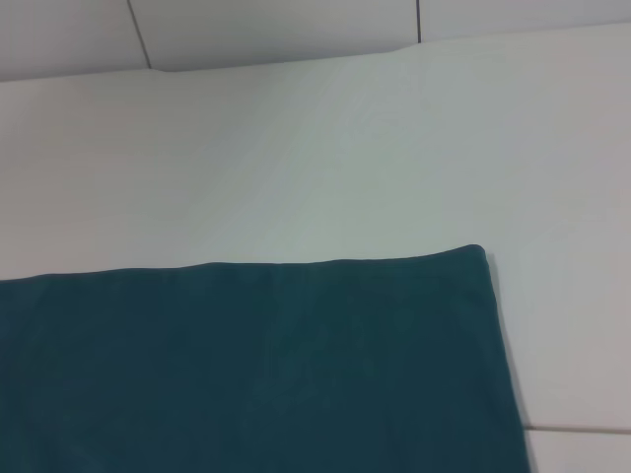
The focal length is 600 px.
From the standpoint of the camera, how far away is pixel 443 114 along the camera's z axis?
618 millimetres

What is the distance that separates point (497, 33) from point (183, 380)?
598 millimetres

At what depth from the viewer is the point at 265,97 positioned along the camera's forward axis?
0.73m

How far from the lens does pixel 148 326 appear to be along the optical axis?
0.43 m

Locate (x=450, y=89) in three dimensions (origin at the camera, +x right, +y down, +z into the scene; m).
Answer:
(0.142, -0.165, 0.666)

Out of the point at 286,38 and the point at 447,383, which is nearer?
the point at 447,383

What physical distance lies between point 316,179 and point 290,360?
22.2 centimetres

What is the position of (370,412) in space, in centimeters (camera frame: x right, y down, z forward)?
(2.7, 9.8, 33.7)

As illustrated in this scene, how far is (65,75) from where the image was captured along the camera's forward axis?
923mm

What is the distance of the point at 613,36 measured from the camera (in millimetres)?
703

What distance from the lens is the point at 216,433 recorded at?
343 mm

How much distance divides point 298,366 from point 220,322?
0.07 meters

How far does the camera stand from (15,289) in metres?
0.49

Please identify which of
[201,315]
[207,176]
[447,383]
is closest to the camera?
[447,383]

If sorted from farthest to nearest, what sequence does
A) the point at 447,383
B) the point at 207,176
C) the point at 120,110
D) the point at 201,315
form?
the point at 120,110 > the point at 207,176 > the point at 201,315 > the point at 447,383

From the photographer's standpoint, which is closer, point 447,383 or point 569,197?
point 447,383

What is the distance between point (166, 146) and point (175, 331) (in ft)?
1.02

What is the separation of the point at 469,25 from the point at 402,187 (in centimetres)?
34.1

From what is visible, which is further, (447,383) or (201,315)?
(201,315)

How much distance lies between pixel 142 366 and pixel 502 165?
13.31 inches

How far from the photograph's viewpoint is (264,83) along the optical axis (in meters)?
0.77

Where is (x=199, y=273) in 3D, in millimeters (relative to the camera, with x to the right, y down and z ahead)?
(-96, 28, 467)

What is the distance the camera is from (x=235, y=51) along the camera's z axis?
0.84m
